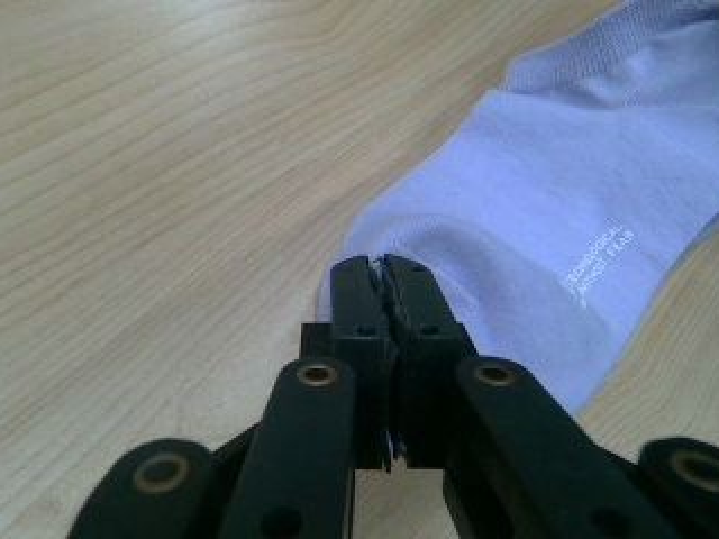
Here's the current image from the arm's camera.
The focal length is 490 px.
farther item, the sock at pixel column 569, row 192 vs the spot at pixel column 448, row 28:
the spot at pixel column 448, row 28
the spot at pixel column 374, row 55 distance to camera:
21.0 centimeters
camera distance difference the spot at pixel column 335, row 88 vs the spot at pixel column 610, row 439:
4.3 centimeters
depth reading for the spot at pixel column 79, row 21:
18.8 centimeters
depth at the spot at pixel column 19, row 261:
14.2 centimeters
